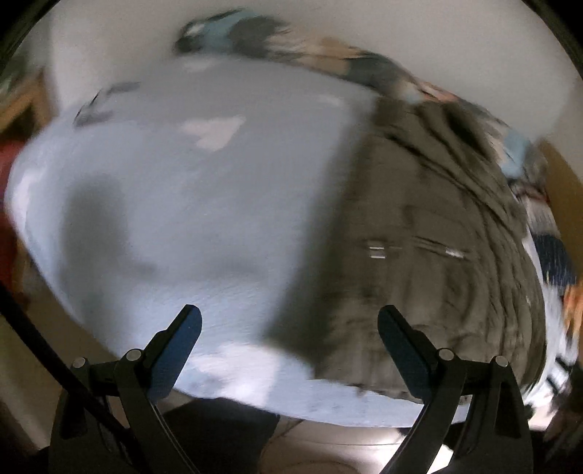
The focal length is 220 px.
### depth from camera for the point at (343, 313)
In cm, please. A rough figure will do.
~16 centimetres

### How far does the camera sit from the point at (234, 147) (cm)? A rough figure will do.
~26 centimetres

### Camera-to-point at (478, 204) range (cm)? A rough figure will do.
~31 centimetres

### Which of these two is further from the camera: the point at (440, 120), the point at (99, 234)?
The point at (440, 120)

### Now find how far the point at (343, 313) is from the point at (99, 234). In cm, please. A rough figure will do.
~23 centimetres

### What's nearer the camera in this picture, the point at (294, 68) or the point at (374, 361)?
The point at (374, 361)

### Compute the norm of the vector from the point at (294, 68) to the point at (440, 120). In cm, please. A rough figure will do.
~47 centimetres

